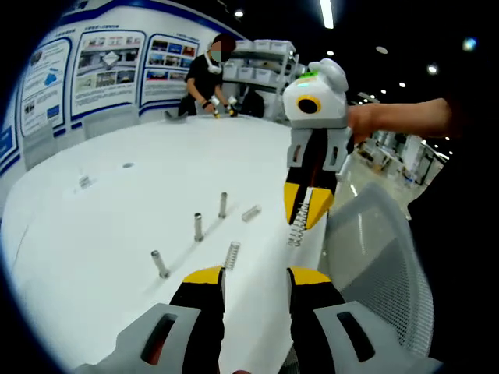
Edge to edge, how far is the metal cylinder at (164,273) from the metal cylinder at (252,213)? roughly 18.5 centimeters
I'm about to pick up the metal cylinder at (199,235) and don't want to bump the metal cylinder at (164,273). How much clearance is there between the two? roughly 7.9 centimeters
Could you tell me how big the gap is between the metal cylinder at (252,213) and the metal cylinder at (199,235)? roughly 9.6 centimeters
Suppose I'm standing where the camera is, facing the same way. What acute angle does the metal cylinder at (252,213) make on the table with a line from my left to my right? roughly 50°
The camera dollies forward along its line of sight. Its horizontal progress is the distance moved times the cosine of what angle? roughly 31°
